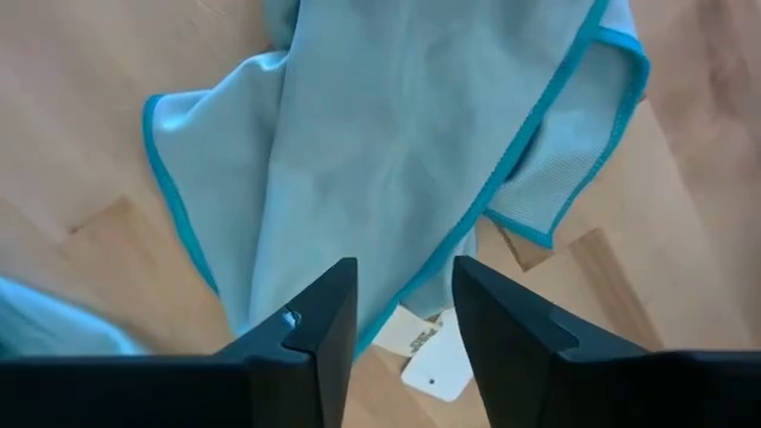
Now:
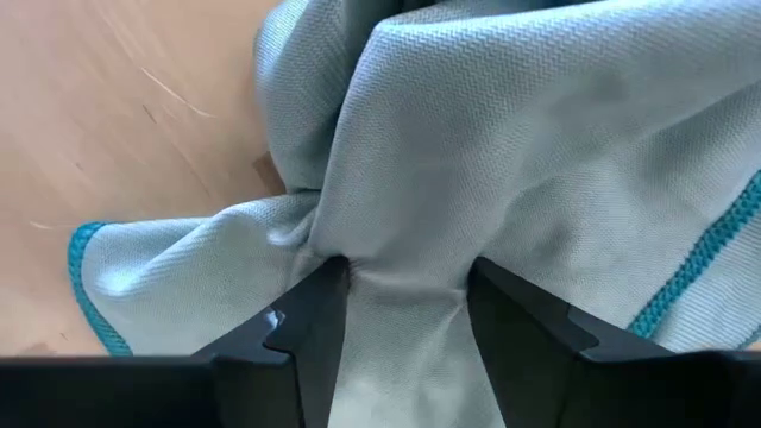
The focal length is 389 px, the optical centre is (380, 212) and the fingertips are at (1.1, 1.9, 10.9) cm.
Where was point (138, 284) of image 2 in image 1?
[187, 119]
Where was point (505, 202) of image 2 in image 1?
[418, 53]
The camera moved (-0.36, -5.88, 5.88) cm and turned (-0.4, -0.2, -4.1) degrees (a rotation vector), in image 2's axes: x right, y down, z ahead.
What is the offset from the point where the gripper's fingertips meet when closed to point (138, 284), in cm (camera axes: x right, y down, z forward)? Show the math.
Same point in image 1: (187, 119)
Lens distortion: small
With the camera's turn undone = (187, 119) rotated by (0.4, 0.2, 4.1) degrees = (196, 103)
Parallax in y = 103 − 284 = -181 px
Pixels from centre = 103 − 212 = -109 px
Depth = (focal length × move down − pixels from centre × move ahead) ÷ parallax = (389 × (-5.88) − (-109) × 5.88) ÷ (-181) = (-2287.32 − (-640.92)) ÷ (-181) = -1646.4 ÷ (-181) = 9.1 cm
Right of the camera = (x − centre x) × depth ÷ focal length = (138 − 380) × 9.1 ÷ 389 = -5.7 cm
Down from the camera = (y − centre y) × depth ÷ focal length = (284 − 212) × 9.1 ÷ 389 = 1.7 cm
From the fingertips = (right, down, depth) − fingertips = (-5.7, 1.7, 9.1) − (1.1, 1.9, 10.9) = (-6.8, -0.2, -1.8) cm
Between the fingers? no
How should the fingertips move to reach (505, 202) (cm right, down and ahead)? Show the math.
Same point in image 1: (418, 53)
Lens distortion: small
With the camera's turn undone = (418, 53) rotated by (0.4, 0.2, 4.1) degrees = (431, 53)
Parallax in y = 53 − 202 = -149 px
Pixels from centre = 53 − 212 = -159 px
Depth = (focal length × move down − pixels from centre × move ahead) ÷ parallax = (389 × (-5.88) − (-159) × 5.88) ÷ (-149) = (-2287.32 − (-934.92)) ÷ (-149) = -1352.4 ÷ (-149) = 9.1 cm
Right of the camera = (x − centre x) × depth ÷ focal length = (505 − 380) × 9.1 ÷ 389 = 2.9 cm
Down from the camera = (y − centre y) × depth ÷ focal length = (202 − 212) × 9.1 ÷ 389 = -0.2 cm
From the fingertips = (right, down, depth) − fingertips = (2.9, -0.2, 9.1) − (1.1, 1.9, 10.9) = (1.8, -2.1, -1.8) cm
Between the fingers? no
